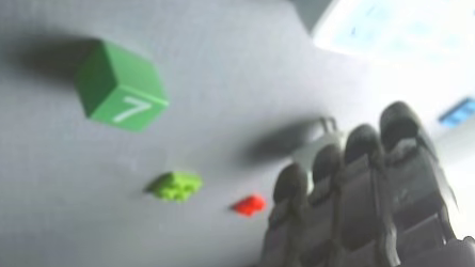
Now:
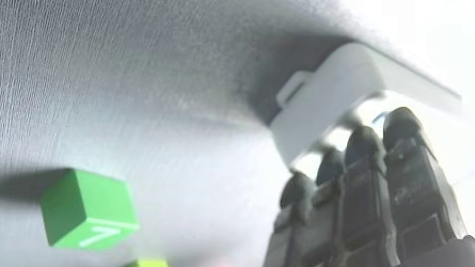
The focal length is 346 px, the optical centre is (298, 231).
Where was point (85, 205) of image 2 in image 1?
[116, 72]
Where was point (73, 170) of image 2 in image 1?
[101, 41]
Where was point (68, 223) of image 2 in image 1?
[102, 89]
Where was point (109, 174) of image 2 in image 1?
[136, 52]
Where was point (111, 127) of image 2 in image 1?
out of view
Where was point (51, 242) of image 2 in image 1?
[89, 114]
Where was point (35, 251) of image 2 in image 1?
[77, 148]
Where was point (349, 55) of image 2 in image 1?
out of view
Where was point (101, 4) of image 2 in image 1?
out of view
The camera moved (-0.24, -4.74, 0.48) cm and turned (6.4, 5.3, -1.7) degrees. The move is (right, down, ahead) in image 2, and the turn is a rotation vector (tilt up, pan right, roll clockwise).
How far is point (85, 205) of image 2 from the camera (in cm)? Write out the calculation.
Match in image 1: (116, 72)
Lens distortion: small
Without the rotation = (116, 72) rotated by (-6.4, -5.3, 1.7) degrees = (87, 104)
Disparity in y = 104 - 205 = -101 px
Pixels from centre = 104 - 231 = -127 px
Depth = (focal length × move down - pixels from centre × move ahead) / disparity = (346 × (-4.74) - (-127) × 0.48) / (-101) = (-1640.04 - (-60.96)) / (-101) = -1579.08 / (-101) = 15.6 cm
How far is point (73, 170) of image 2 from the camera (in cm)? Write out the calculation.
Match in image 1: (101, 41)
Lens distortion: small
Without the rotation = (101, 41) rotated by (-6.4, -5.3, 1.7) degrees = (74, 73)
Disparity in y = 73 - 170 = -97 px
Pixels from centre = 73 - 231 = -158 px
Depth = (focal length × move down - pixels from centre × move ahead) / disparity = (346 × (-4.74) - (-158) × 0.48) / (-97) = (-1640.04 - (-75.84)) / (-97) = -1564.2 / (-97) = 16.1 cm
